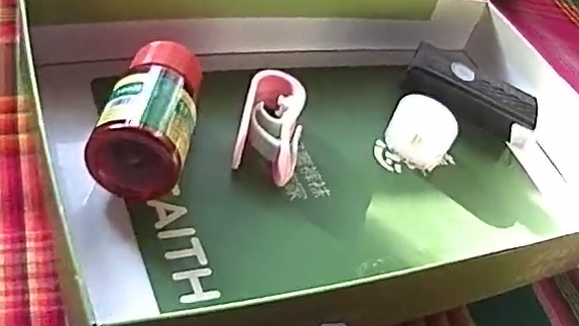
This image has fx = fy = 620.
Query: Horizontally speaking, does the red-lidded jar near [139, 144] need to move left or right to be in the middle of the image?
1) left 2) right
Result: 2
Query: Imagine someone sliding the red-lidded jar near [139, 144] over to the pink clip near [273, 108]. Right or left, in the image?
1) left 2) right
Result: 2
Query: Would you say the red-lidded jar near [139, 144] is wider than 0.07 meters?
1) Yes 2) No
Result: 2
